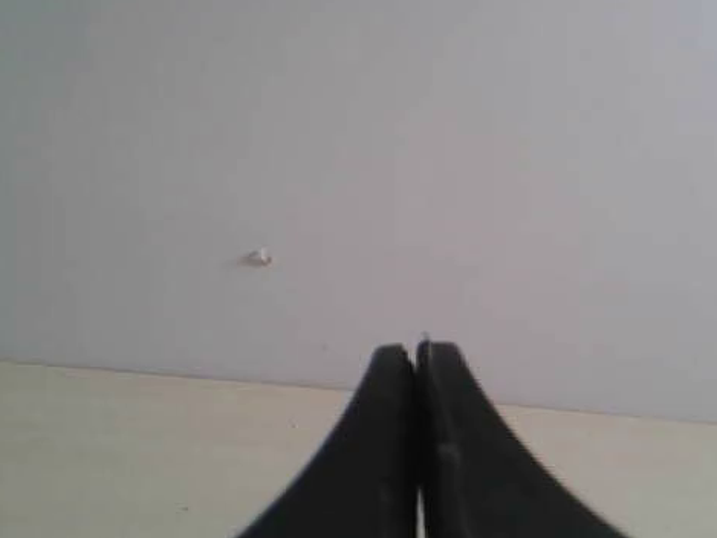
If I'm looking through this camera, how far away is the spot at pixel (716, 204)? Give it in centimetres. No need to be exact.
80 centimetres
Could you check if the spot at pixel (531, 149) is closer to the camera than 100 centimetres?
yes
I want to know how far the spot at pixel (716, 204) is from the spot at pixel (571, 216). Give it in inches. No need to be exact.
7 inches
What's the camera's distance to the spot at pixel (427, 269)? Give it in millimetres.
755 millimetres
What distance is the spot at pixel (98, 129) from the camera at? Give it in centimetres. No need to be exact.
63 centimetres
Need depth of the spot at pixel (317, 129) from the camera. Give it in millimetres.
674 millimetres
